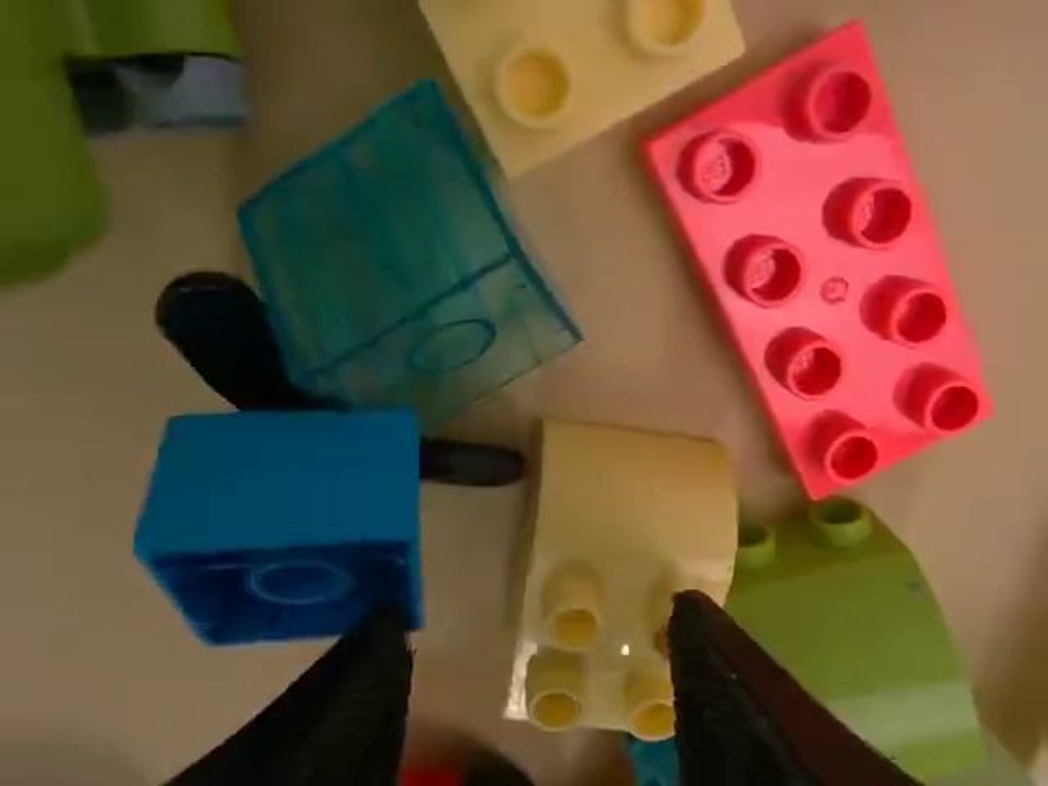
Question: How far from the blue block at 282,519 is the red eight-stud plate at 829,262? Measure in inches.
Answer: 3.2

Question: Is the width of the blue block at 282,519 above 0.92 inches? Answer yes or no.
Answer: Yes.

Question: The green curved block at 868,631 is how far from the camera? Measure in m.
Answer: 0.099

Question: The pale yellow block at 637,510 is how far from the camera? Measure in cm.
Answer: 9.6

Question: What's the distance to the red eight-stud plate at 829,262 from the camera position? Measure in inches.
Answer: 3.6

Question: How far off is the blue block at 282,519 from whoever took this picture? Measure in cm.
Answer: 7.9

